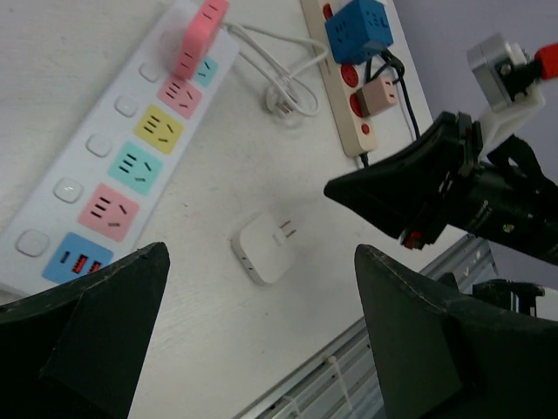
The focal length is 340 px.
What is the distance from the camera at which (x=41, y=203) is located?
227 mm

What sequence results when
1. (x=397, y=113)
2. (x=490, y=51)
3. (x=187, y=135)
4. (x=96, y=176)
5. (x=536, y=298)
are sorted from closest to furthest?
1. (x=490, y=51)
2. (x=96, y=176)
3. (x=187, y=135)
4. (x=536, y=298)
5. (x=397, y=113)

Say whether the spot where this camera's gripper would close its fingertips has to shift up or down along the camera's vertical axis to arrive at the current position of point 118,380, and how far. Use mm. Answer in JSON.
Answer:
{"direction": "down", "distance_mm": 35}

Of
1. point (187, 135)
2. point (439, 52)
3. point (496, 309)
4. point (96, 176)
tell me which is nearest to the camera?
point (496, 309)

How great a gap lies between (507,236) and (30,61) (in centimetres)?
39.3

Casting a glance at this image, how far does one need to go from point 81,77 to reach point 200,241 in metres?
0.174

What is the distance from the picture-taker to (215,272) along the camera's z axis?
0.331 m

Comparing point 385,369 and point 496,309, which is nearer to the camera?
point 496,309

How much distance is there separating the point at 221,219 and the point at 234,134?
98mm

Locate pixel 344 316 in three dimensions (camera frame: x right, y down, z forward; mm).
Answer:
(91, 130, 430)

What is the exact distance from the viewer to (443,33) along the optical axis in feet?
2.235

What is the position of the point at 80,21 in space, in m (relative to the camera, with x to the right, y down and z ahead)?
(-0.167, -0.167, 0.295)

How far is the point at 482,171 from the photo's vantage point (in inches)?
9.11

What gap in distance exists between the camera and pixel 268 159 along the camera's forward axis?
0.401 metres

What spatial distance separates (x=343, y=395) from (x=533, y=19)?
0.682 metres

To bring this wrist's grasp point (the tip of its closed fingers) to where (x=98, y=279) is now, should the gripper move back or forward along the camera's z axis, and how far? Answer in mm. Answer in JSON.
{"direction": "back", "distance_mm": 50}

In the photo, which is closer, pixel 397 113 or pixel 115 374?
pixel 115 374

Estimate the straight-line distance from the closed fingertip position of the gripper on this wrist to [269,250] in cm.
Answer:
21.7

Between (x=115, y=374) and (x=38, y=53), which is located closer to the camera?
(x=115, y=374)

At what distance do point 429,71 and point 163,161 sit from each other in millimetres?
652

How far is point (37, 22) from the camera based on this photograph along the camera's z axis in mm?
274

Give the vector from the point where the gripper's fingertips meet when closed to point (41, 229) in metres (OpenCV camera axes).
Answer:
(-0.147, -0.006, 0.074)

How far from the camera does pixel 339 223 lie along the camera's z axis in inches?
17.96

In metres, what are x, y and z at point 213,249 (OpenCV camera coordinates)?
(-0.058, 0.035, 0.334)

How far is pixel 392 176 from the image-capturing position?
0.906 feet

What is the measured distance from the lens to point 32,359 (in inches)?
2.67

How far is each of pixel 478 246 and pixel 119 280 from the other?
0.773 meters
